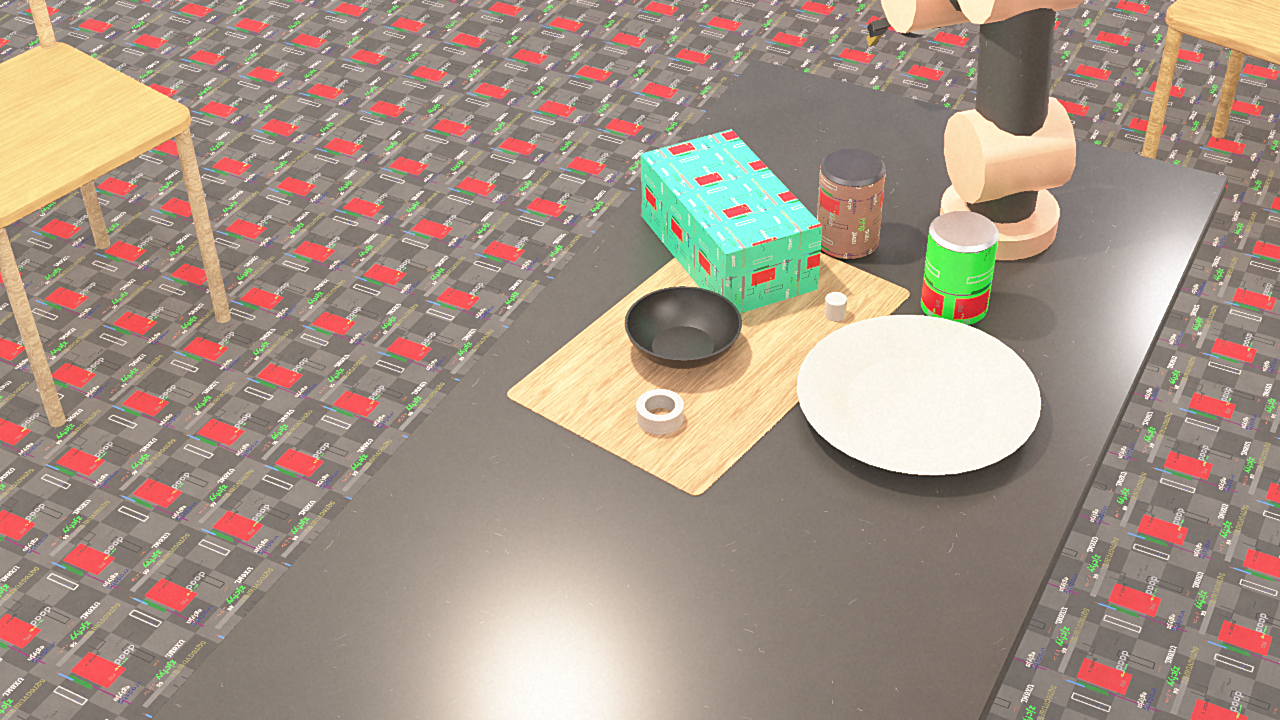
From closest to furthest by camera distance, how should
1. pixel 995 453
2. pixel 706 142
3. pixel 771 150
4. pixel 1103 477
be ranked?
pixel 995 453
pixel 706 142
pixel 771 150
pixel 1103 477

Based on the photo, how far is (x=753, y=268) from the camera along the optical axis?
1.853 meters

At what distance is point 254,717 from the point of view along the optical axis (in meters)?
1.472

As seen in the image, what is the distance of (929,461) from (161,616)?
147.8cm

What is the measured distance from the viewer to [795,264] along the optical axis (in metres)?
1.878

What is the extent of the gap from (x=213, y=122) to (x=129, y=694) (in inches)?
63.81

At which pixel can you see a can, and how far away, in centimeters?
[850,203], 190.4 centimeters

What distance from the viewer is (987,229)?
71.60 inches

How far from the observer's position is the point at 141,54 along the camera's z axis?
402.7 cm

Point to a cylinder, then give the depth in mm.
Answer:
(835, 306), 1860 mm

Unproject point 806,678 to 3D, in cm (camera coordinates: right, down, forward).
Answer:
(14.7, 28.2, 149.6)

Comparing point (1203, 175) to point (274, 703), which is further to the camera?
point (1203, 175)

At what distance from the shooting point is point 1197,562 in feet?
8.979

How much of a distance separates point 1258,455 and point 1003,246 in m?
1.218

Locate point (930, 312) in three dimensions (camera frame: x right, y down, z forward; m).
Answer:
(0.321, -0.053, 1.868)

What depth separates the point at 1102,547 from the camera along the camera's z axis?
2.765 metres

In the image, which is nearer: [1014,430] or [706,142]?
[1014,430]

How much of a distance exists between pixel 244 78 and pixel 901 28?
2.379 meters

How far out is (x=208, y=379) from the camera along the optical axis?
311.8cm
